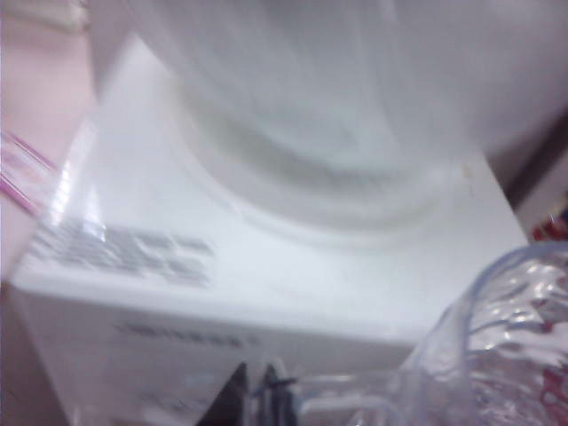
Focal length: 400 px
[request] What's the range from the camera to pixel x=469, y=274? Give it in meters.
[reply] 0.251 m.
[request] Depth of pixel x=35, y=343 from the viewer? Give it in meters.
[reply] 0.201 m.
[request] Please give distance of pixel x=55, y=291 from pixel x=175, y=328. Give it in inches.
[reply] 2.1 in.
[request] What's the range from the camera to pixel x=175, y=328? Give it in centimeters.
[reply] 18.8 cm.
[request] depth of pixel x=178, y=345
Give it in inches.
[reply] 7.8 in.
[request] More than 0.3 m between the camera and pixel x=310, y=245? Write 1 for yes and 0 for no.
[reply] 0
